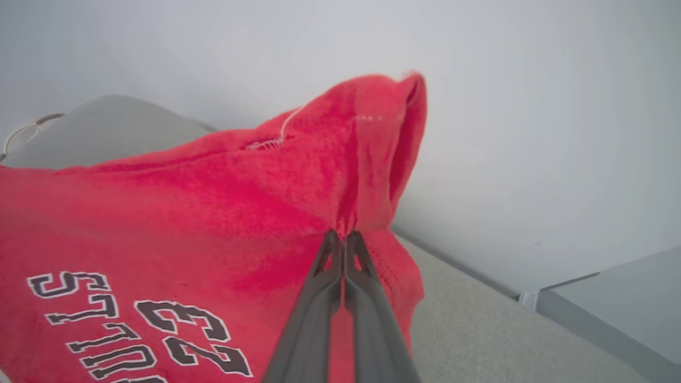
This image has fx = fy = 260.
Camera distance of the spot at pixel (508, 328)? No need to be exact.
Answer: Roughly 35cm.
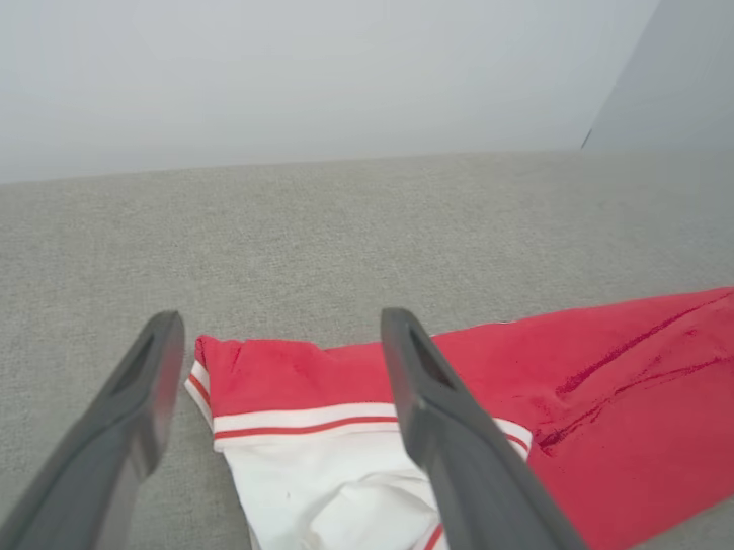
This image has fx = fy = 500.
Camera distance of the spot at pixel (636, 325)? No need to be exact.
Answer: Roughly 38cm.
